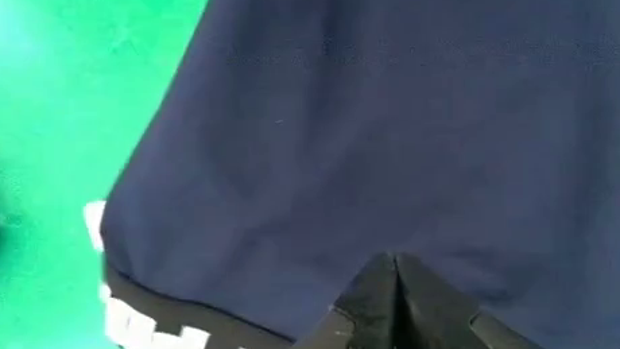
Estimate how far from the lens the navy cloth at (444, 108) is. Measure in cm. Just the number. 16.8
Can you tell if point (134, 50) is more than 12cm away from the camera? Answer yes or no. Yes.
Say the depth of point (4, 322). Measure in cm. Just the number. 19.5
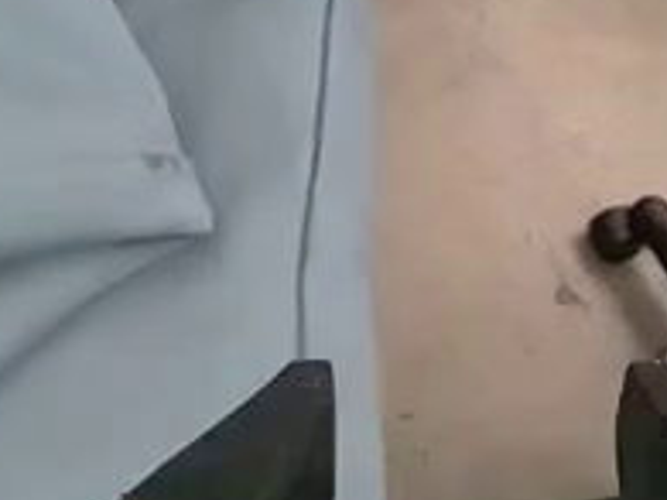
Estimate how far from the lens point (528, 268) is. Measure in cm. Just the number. 120.0
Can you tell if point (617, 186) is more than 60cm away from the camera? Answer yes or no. Yes.
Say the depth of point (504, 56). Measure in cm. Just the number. 132.5
